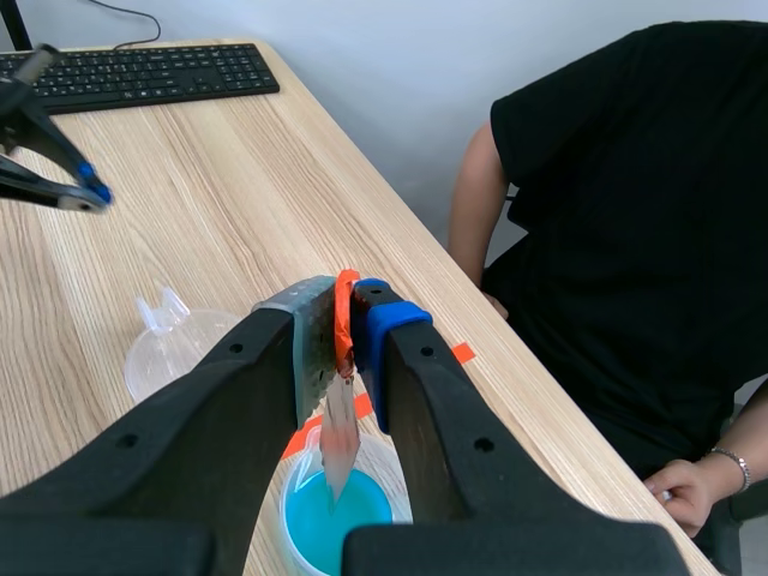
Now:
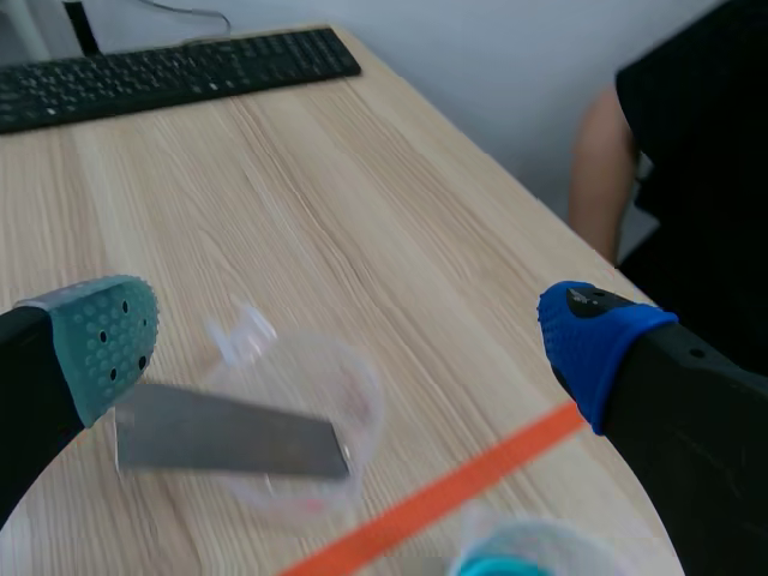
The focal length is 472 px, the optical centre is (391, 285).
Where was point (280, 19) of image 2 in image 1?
[209, 29]
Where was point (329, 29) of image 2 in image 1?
[253, 46]
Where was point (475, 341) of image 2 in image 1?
hidden
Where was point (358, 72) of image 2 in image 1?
[276, 89]
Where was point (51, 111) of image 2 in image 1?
out of view
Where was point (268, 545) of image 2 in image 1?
hidden
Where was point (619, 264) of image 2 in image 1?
[486, 267]
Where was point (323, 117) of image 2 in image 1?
[242, 129]
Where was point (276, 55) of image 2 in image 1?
[203, 67]
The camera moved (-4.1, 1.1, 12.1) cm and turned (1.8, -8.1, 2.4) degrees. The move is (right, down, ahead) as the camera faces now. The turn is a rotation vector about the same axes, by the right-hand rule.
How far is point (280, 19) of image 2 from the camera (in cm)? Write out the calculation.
Match in image 1: (209, 29)
Lens distortion: small
With the camera's turn undone = (209, 29) rotated by (-1.8, 8.1, -2.4) degrees = (275, 64)
Disparity in y = 64 − 19 = 45 px
Pixels from centre = 64 − 285 = -221 px
Depth = (focal length × move down − pixels from centre × move ahead) ÷ disparity = (472 × 1.1 − (-221) × 12.1) ÷ 45 = (519.2 − (-2674.1)) ÷ 45 = 3193.3 ÷ 45 = 71.0 cm
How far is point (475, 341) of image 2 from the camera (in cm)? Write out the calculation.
Match in image 1: hidden, so can't triangulate
Estimated depth ≈ 37.1 cm
